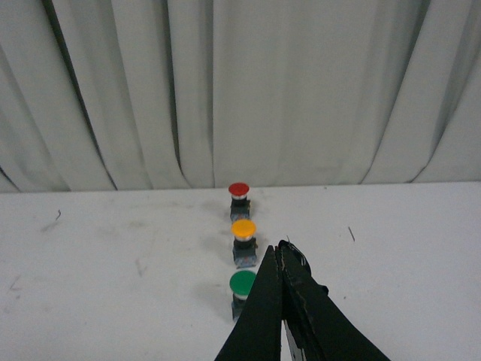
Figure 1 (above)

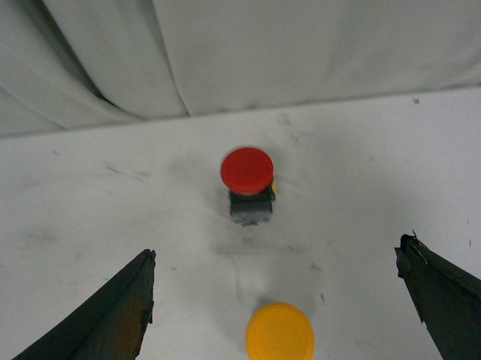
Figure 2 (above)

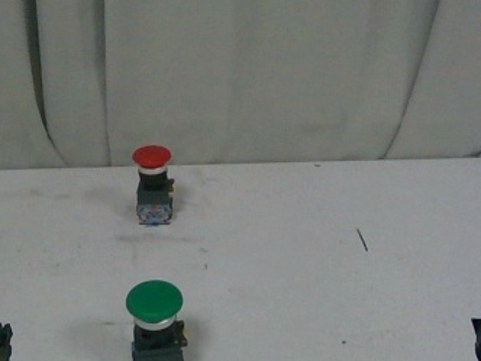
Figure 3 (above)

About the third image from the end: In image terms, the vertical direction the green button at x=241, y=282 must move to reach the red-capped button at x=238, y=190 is up.
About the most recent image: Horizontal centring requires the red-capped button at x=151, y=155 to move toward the right.
